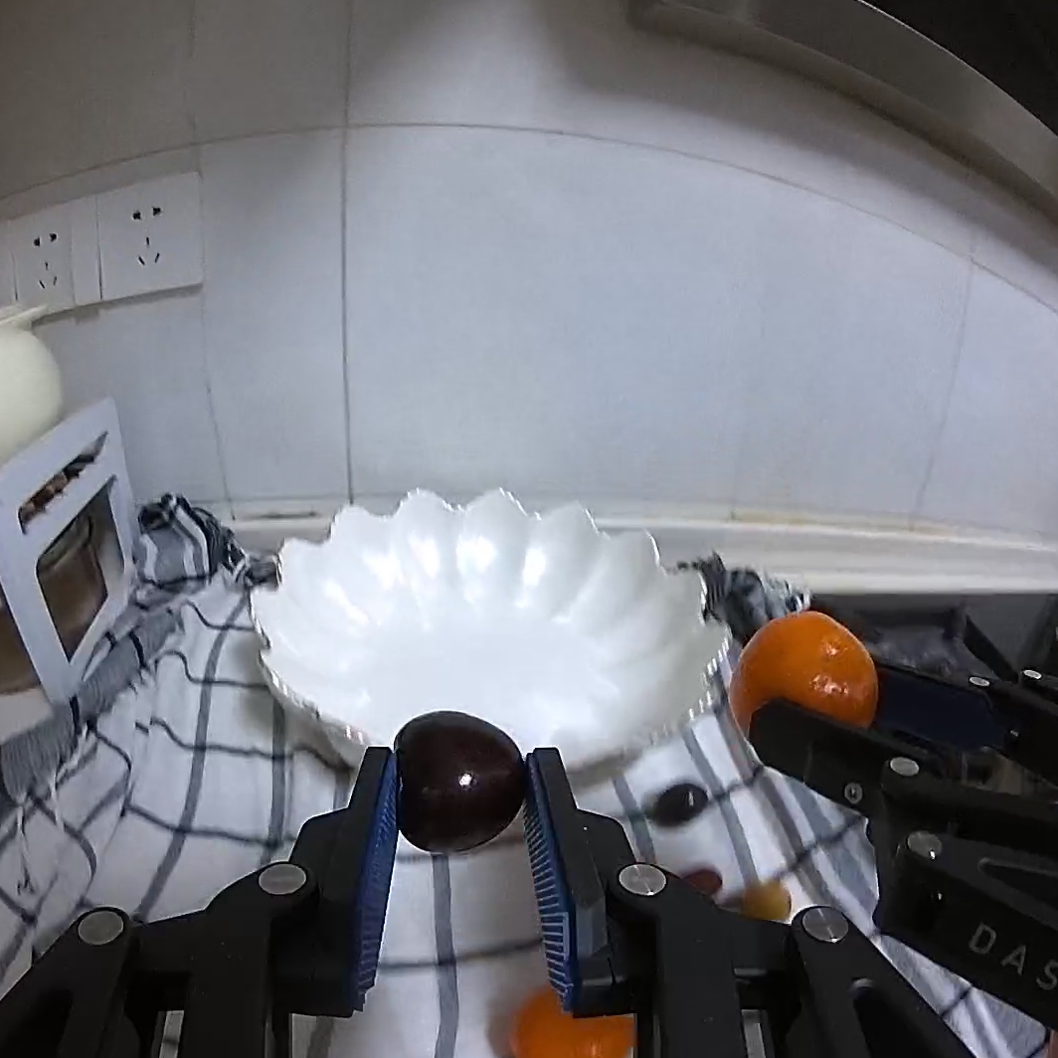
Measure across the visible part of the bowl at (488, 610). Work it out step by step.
True size ≈ 27.8 cm
Edge pixels: (253, 622), (724, 637)
Apparent size = sqrt((724 - 253)^2 + (637 - 622)^2) = 471 px
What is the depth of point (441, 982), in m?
0.232
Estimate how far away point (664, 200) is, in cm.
36.9
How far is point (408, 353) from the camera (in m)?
0.433
